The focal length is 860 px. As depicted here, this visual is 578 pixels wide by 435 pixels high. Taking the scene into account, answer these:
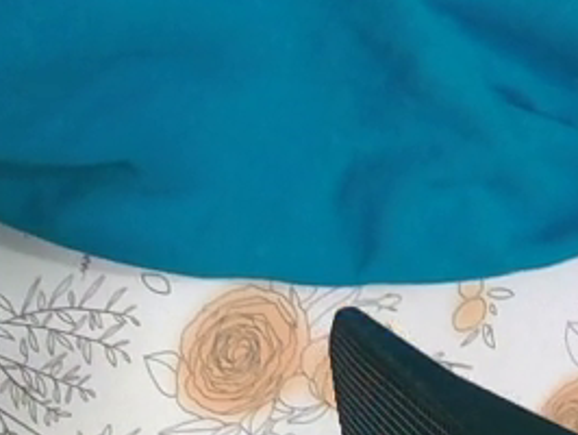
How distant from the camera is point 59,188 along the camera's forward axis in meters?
0.171

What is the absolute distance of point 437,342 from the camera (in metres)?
0.273

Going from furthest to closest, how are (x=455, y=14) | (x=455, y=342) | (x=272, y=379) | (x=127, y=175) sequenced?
1. (x=455, y=342)
2. (x=272, y=379)
3. (x=455, y=14)
4. (x=127, y=175)

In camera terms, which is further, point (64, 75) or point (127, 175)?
point (127, 175)

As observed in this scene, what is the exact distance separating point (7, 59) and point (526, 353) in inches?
8.62

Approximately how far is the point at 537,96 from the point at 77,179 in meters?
0.131

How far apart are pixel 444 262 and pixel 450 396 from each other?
134 mm

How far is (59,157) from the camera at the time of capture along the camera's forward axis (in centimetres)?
14.8

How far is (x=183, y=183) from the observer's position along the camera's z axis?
0.190 metres

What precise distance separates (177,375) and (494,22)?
0.392ft

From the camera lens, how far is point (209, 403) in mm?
235

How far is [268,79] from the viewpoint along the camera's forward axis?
0.192 metres

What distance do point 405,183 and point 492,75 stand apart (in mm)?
37

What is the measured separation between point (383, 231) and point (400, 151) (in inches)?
0.83

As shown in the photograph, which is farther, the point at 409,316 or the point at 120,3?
the point at 409,316

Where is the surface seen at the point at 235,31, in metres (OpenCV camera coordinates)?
(-0.011, -0.038, 0.173)

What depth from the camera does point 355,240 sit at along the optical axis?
22.1cm

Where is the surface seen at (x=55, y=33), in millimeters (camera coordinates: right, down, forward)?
(-37, -29, 132)

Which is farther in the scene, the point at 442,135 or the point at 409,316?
the point at 409,316

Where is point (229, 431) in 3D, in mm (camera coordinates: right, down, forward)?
(-17, 61, 241)

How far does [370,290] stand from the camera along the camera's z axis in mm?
252

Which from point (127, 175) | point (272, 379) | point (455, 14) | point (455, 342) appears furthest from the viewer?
point (455, 342)

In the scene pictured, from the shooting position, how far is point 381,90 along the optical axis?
0.679 ft
